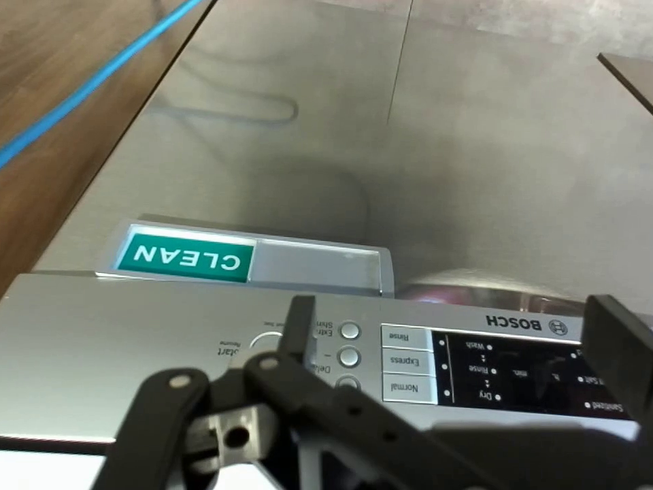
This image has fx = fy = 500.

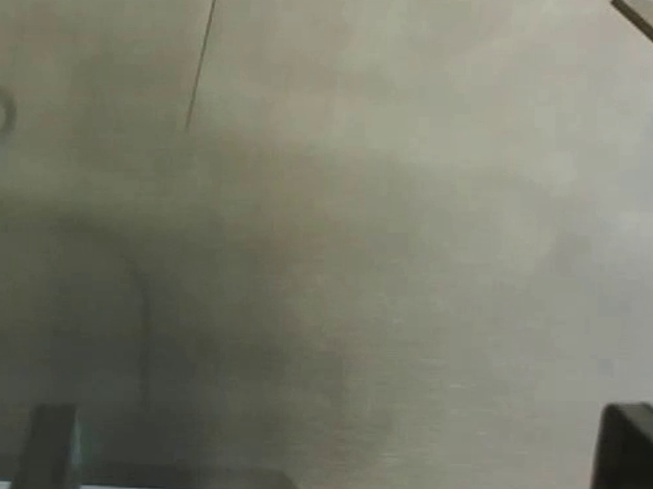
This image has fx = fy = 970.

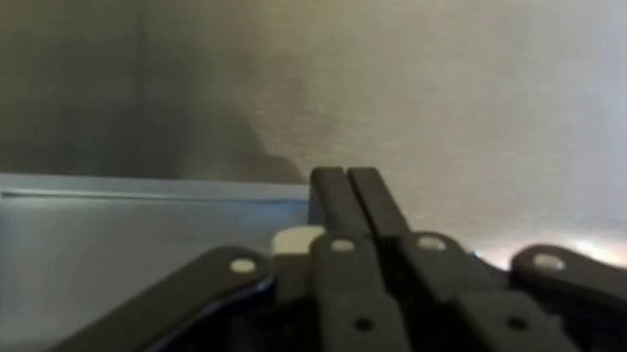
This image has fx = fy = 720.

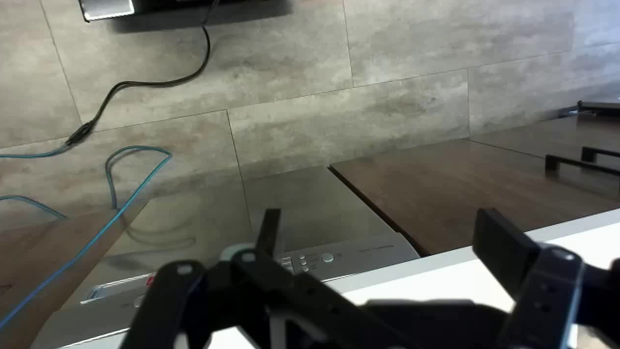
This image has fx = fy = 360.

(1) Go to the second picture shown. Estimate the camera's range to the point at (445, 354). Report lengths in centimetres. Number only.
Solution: 37.2
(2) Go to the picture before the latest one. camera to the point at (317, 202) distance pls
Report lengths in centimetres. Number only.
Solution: 15.9
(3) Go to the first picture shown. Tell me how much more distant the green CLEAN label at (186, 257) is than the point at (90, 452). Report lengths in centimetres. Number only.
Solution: 8.9
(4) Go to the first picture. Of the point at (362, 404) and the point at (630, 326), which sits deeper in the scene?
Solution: point at (630, 326)
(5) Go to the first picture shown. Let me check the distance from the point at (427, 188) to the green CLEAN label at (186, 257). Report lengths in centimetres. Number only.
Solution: 20.6
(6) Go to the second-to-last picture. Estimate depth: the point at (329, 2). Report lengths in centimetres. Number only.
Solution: 26.7
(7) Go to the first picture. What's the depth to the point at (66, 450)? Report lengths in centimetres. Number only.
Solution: 22.6
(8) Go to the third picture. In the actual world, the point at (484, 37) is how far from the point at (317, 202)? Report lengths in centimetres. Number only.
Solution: 15.9
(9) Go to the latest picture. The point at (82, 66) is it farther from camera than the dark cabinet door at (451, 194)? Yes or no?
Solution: Yes
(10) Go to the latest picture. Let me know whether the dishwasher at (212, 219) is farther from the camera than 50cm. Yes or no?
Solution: Yes
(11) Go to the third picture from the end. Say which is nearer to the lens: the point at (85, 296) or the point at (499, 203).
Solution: point at (85, 296)
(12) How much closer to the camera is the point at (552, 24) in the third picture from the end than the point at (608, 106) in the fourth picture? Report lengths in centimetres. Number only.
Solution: 58.8
